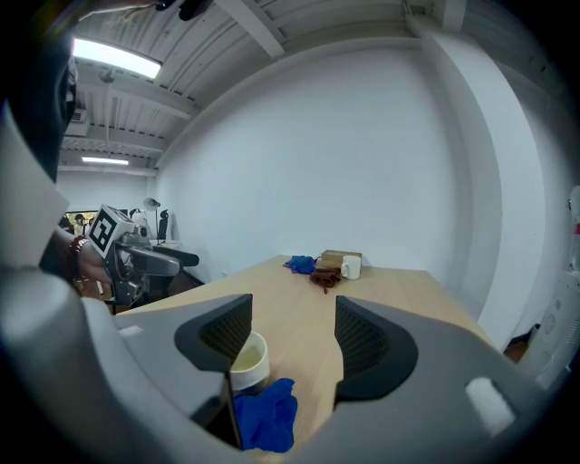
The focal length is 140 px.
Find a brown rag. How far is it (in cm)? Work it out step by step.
Location: (324, 277)
Edge pixels: (317, 284), (335, 268)
Apparent size = sqrt((335 - 317)^2 + (284 - 268)^2) = 24 px
Physical size: about 10.5 cm
Distance = focal length * physical size / apparent size = 140 * 10.5 / 24 = 61.2 cm
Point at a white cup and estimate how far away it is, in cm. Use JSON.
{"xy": [351, 263], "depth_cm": 61.4}
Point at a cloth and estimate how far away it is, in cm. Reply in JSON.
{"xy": [303, 265], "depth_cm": 73.0}
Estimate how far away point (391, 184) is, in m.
0.690
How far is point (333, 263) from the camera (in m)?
0.753
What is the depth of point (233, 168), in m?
1.275
